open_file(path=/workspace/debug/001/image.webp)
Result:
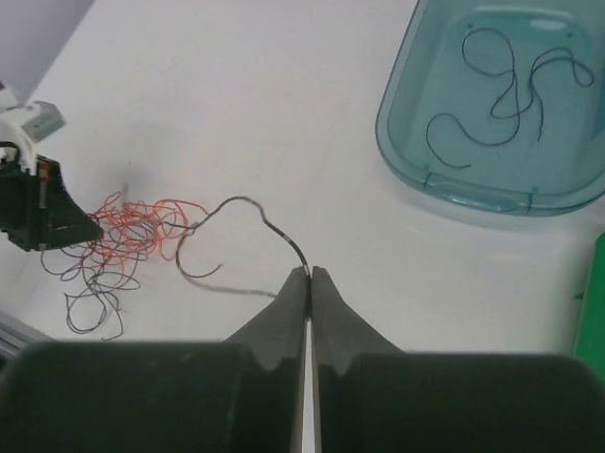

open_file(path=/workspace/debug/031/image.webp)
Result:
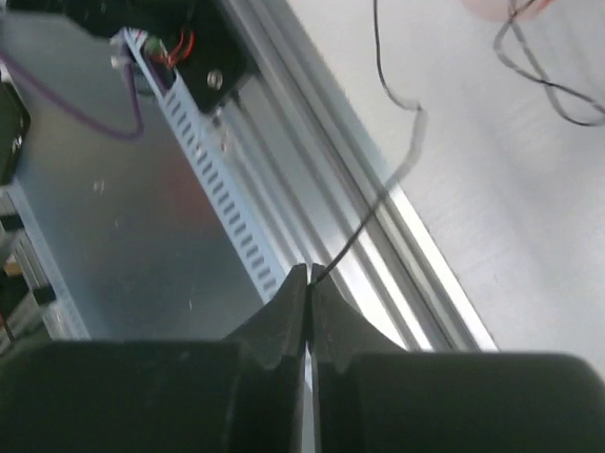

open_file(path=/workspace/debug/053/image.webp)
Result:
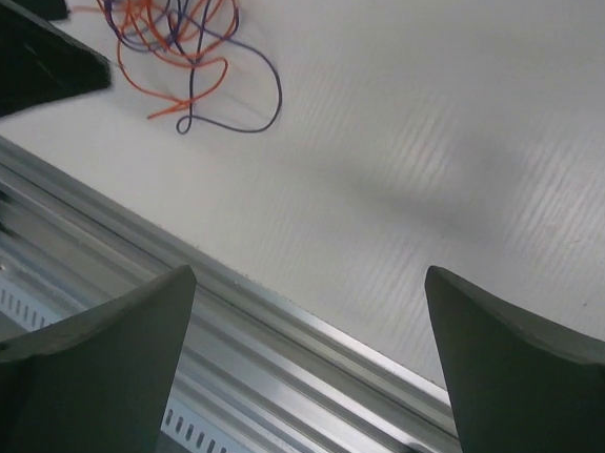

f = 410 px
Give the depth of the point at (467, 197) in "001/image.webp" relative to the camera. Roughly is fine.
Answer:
Estimated at 0.42 metres.
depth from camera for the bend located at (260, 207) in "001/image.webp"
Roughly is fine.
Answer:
About 0.57 metres from the camera.
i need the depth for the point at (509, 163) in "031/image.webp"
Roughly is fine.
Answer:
Approximately 0.25 metres.
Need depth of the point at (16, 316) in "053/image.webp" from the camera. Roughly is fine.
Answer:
0.40 metres from the camera.
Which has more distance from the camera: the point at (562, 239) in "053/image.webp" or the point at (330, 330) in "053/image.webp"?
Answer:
The point at (330, 330) in "053/image.webp" is farther.
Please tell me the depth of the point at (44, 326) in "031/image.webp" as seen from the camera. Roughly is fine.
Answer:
0.63 metres from the camera.
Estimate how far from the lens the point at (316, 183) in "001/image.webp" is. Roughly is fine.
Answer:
That's 0.56 metres.
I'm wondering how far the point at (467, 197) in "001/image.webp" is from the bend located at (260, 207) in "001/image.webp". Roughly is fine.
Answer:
About 0.28 metres, straight-line.
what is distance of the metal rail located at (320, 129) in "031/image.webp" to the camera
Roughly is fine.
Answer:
About 0.31 metres from the camera.
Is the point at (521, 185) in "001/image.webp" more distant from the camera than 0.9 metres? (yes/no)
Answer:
no
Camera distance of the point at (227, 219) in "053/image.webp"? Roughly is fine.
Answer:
The point at (227, 219) in "053/image.webp" sits about 0.30 metres away.
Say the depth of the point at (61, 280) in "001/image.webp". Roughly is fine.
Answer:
Looks like 0.60 metres.
